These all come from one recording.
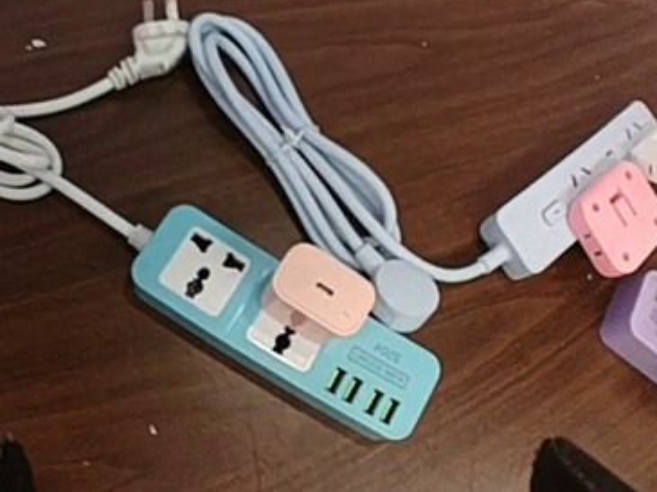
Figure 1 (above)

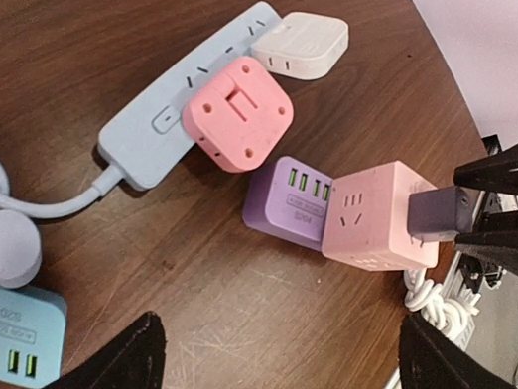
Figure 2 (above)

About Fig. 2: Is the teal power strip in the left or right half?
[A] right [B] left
B

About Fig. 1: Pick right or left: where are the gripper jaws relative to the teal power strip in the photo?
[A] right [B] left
A

